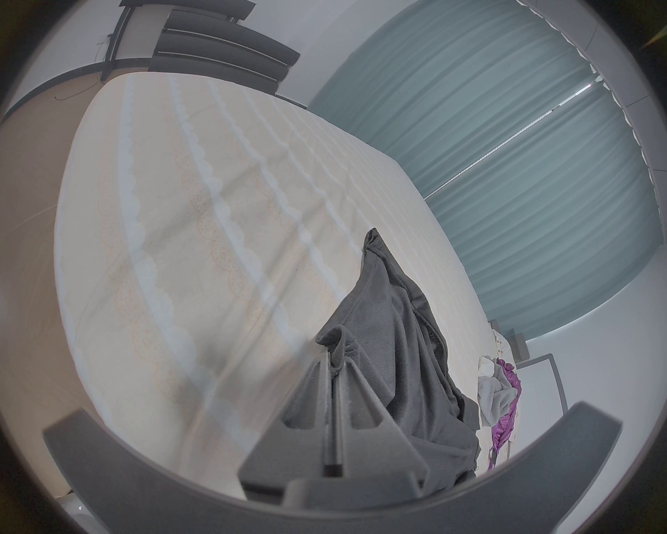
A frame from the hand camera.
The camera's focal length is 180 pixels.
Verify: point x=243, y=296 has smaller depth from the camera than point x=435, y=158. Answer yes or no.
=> yes
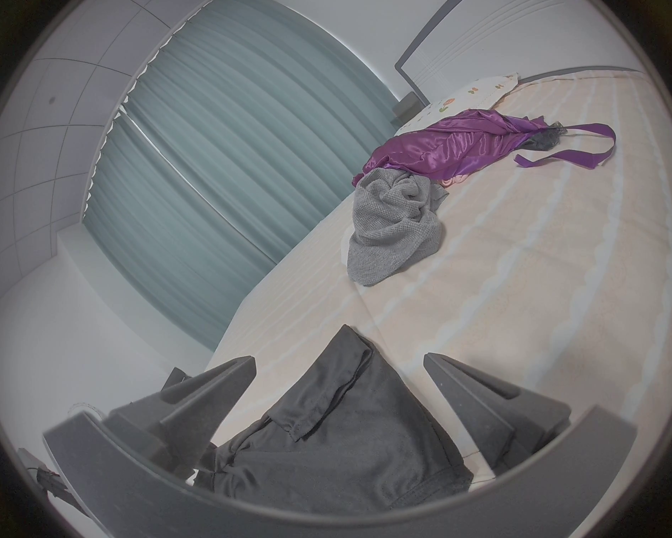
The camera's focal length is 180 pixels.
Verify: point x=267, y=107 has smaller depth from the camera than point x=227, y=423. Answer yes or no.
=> no
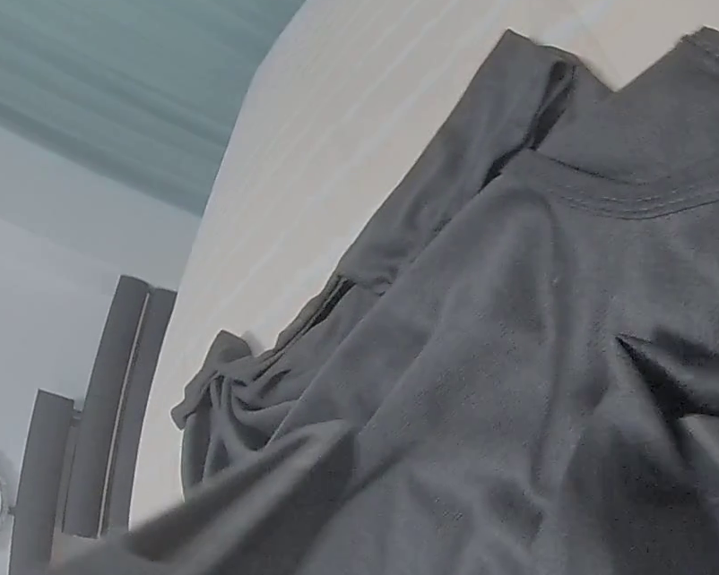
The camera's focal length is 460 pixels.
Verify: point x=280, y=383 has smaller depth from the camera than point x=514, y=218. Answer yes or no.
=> no
